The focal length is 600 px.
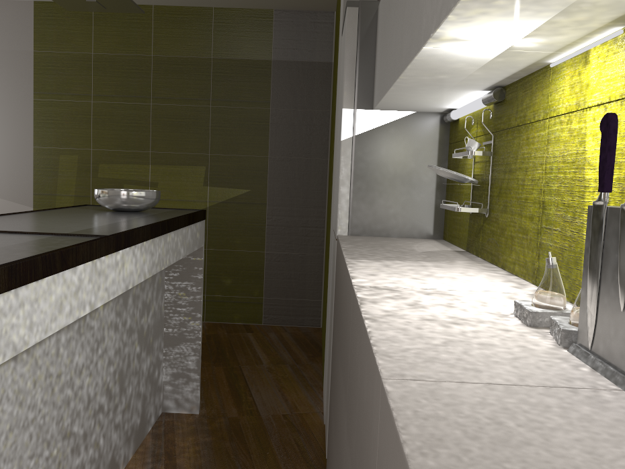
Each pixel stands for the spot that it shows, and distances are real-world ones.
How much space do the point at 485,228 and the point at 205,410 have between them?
209 centimetres

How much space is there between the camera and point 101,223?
2211 mm

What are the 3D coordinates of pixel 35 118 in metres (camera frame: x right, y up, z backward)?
(-2.44, 1.02, -5.20)

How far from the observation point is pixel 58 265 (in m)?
1.40

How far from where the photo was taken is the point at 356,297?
1255mm

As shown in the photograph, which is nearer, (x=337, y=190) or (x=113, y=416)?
(x=113, y=416)

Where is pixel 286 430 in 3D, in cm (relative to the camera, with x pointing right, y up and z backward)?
(-14, -103, -315)

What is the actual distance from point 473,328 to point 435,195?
1.62 m

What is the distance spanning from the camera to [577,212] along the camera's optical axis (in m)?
1.27

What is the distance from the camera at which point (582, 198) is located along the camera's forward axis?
125cm

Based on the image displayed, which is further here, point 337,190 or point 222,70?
point 222,70

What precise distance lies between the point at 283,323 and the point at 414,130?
10.2 ft

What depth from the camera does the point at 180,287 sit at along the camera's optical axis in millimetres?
3242

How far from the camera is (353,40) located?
2.54 metres

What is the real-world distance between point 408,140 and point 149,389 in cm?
178

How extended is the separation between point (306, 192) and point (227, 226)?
76 cm

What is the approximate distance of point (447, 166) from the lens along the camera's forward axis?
2583 millimetres

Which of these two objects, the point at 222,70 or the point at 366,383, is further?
the point at 222,70

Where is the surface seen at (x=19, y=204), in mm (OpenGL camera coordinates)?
(-2614, 264, -5273)

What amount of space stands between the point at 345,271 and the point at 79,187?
416cm

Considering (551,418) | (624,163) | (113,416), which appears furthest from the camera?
(113,416)

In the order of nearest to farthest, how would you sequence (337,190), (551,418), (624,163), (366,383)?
1. (551,418)
2. (366,383)
3. (624,163)
4. (337,190)

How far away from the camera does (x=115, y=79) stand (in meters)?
5.16
